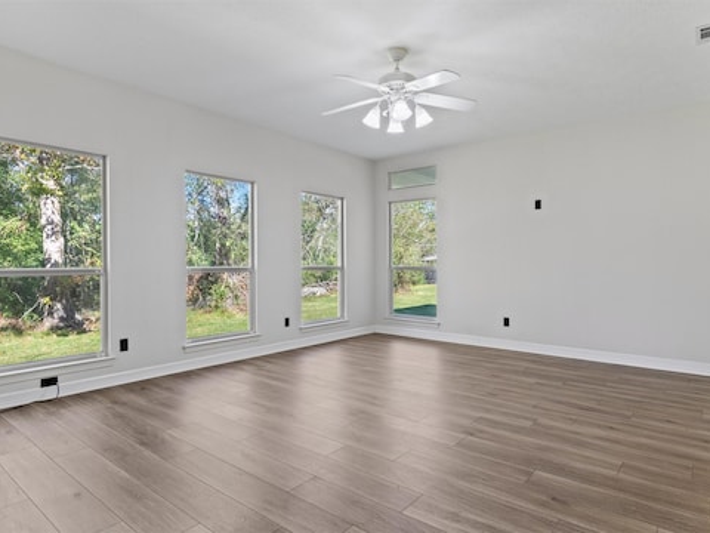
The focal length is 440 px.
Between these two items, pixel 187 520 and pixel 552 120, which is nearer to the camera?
pixel 187 520

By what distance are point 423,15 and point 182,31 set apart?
65.1 inches

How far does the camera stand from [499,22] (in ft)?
9.48

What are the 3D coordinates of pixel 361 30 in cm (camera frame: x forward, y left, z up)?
(300, -5, 160)

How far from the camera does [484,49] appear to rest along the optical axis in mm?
3258

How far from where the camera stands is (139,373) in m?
4.19

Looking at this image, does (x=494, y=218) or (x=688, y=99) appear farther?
(x=494, y=218)

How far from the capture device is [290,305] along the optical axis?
18.5 ft

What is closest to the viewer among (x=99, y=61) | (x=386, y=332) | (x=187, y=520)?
(x=187, y=520)

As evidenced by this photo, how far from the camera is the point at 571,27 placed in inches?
116

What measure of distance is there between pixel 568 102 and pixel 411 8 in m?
2.41

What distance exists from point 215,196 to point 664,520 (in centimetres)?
458

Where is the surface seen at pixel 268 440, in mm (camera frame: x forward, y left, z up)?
(2744, 532, -1074)

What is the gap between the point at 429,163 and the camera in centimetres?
632

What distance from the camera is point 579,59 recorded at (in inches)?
135

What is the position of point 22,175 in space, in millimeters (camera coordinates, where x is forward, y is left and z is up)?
(3574, 2639, 724)

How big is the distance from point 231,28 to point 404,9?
118cm

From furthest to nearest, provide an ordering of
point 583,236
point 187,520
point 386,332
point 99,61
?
point 386,332 → point 583,236 → point 99,61 → point 187,520

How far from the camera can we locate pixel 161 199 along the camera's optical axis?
4.35 meters

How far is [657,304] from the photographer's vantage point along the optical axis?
4.58 m

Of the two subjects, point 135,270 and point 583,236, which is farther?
point 583,236

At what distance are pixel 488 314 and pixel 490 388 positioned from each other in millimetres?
2099

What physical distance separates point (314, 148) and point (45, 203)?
3.22m
